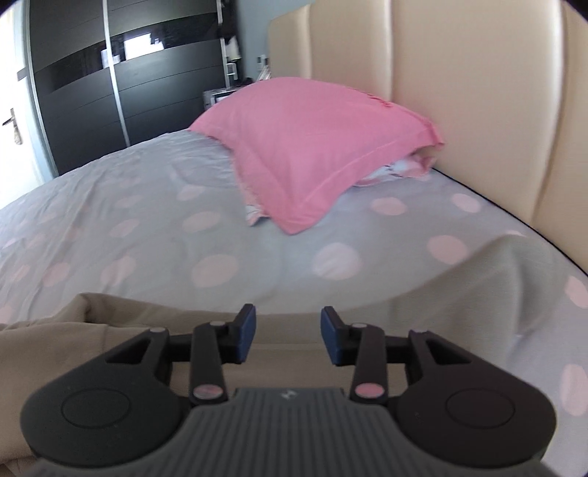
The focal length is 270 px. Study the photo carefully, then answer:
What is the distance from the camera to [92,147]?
168.4cm

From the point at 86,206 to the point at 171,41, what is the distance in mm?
1748

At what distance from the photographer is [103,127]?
1.65m

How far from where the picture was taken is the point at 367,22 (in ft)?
1.86

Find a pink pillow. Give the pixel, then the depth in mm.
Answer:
(312, 146), 502 mm

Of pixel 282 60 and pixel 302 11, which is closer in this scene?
pixel 302 11

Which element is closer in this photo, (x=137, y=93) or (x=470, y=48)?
(x=470, y=48)

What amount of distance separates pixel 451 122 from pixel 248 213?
1.653 ft

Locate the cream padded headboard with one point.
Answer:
(459, 91)

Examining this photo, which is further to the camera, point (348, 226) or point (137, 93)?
point (137, 93)

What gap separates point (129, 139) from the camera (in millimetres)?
1814

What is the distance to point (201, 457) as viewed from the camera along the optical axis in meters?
0.04

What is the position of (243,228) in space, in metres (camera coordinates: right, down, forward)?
(-0.085, -0.033, 0.477)

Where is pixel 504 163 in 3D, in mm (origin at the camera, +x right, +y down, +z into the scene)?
(441, -173, 422)

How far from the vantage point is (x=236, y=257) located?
41.4cm

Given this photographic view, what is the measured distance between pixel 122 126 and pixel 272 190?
1986 millimetres

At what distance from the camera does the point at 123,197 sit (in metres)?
0.64

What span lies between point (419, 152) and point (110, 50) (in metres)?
2.25

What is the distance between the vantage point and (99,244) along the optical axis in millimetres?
473
